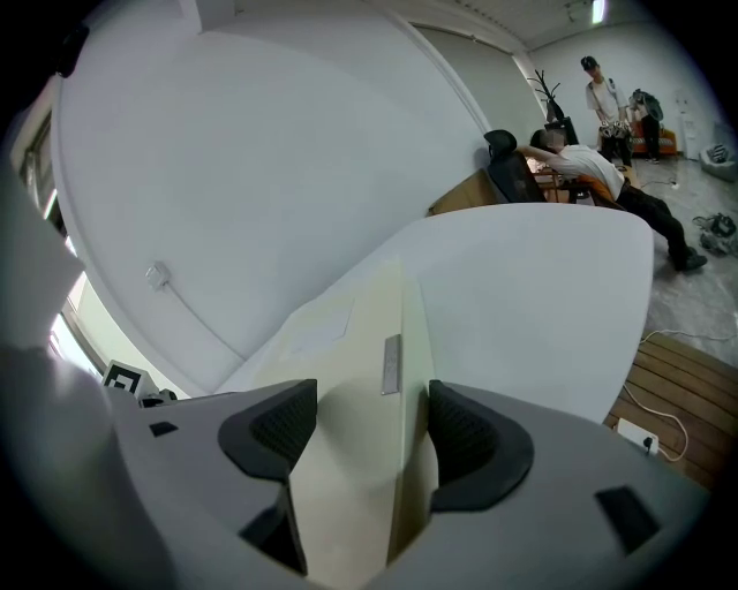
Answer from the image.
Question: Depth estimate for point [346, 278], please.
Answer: 0.532 m, roughly.

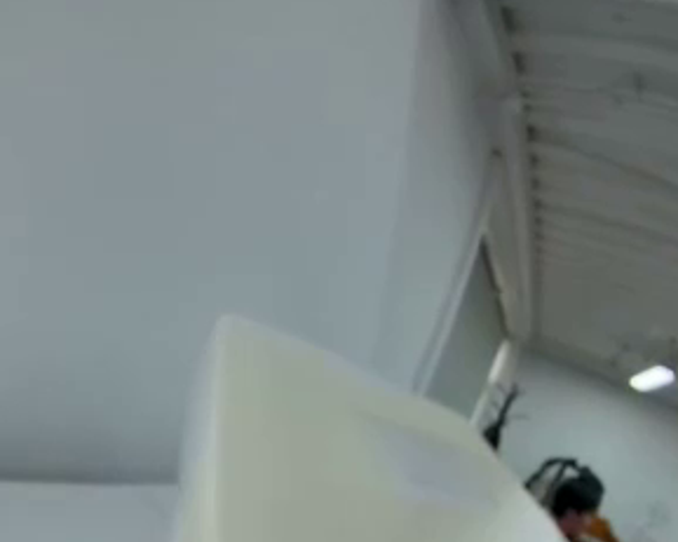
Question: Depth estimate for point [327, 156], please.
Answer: 0.831 m, roughly.

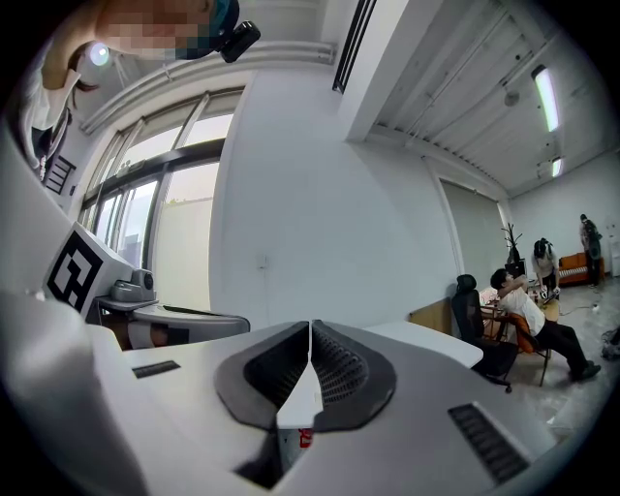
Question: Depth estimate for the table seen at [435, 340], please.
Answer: 0.445 m, roughly.

